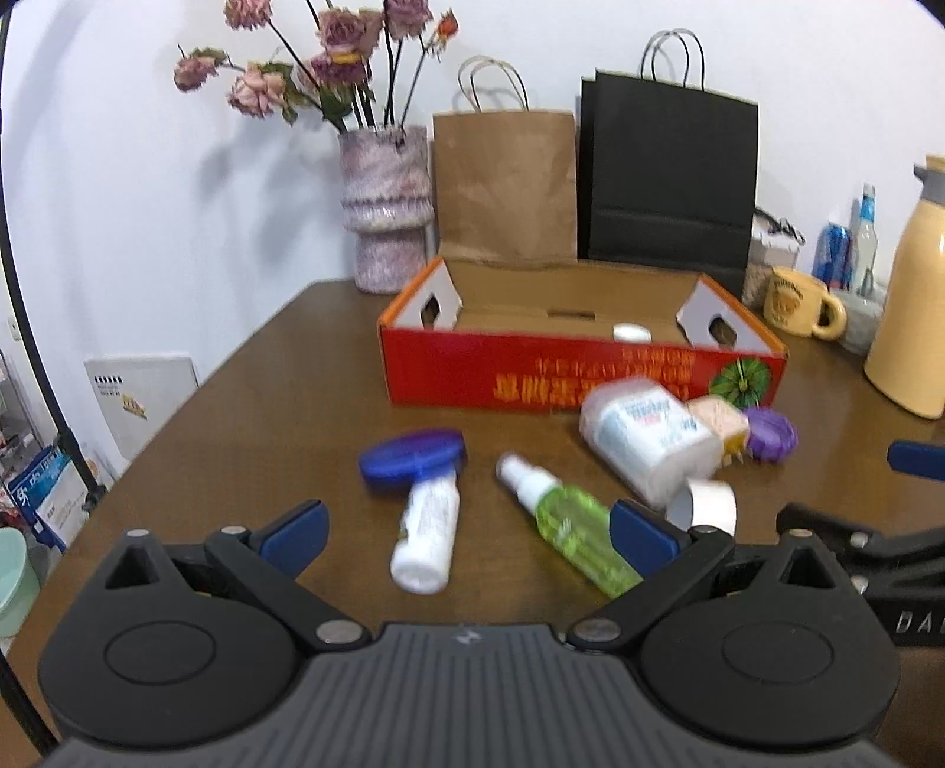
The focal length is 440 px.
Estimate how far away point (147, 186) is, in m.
0.625
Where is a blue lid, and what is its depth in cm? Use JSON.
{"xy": [414, 457], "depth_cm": 24.5}
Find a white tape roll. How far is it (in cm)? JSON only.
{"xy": [703, 502], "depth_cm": 19.5}
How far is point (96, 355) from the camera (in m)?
0.826
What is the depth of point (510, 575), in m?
0.217
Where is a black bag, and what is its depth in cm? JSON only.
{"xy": [667, 161], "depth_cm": 49.1}
